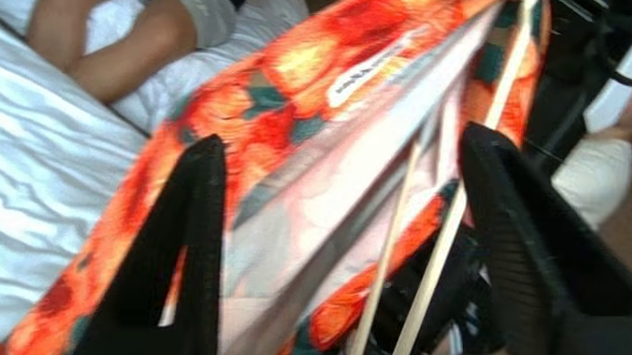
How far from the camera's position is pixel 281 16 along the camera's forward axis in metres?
1.806

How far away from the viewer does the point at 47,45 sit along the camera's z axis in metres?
1.186

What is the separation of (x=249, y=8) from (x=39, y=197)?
1.198 meters

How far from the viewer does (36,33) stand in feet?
3.901

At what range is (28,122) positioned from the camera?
0.673 metres

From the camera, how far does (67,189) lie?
24.94 inches

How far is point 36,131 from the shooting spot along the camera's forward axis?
67.0 cm

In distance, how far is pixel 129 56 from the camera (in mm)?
1201

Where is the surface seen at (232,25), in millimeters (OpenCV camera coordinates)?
(-215, -385, 1446)

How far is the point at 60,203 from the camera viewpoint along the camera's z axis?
0.607 m

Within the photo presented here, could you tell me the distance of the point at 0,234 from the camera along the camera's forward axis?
0.525 metres

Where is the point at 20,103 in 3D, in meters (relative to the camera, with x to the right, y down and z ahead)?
(-0.364, -0.091, 0.688)

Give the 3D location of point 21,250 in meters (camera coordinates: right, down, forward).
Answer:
(-0.277, 0.069, 0.527)
